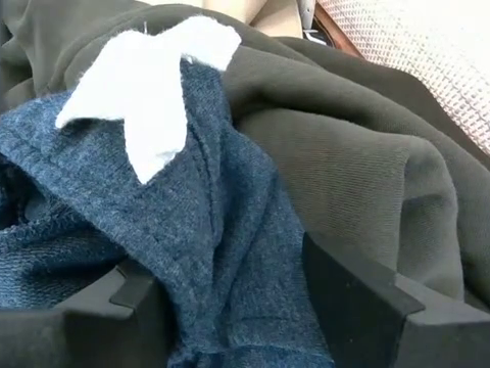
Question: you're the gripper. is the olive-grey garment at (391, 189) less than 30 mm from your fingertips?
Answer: No.

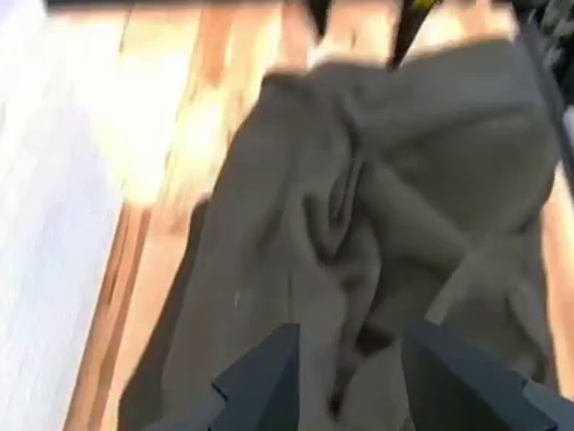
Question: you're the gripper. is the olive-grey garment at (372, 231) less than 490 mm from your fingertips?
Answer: Yes.

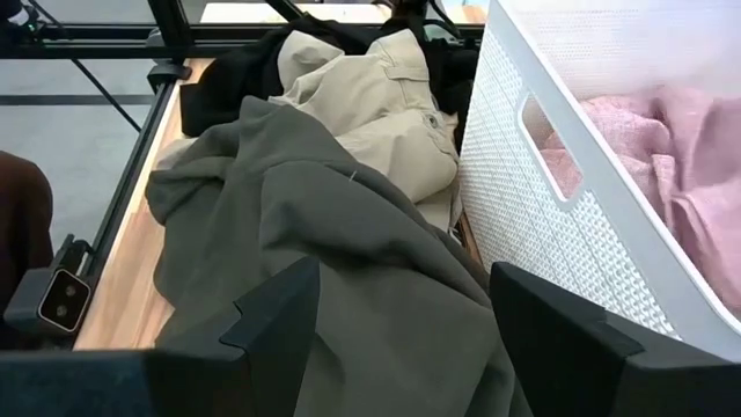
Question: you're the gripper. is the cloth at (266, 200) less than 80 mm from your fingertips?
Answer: No.

